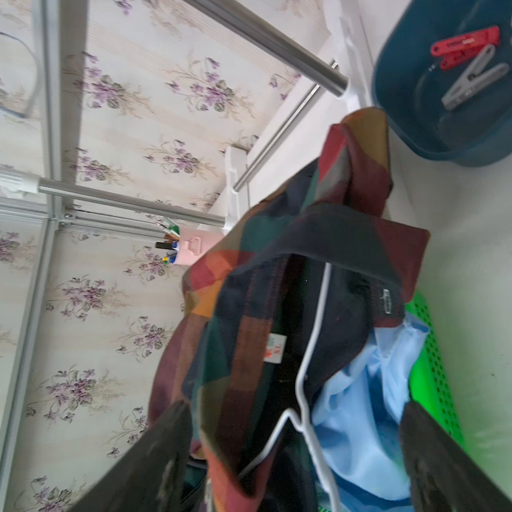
Between the red plastic clothespin located at (458, 48) and the cloth located at (365, 395), the end effector is closest to the cloth.
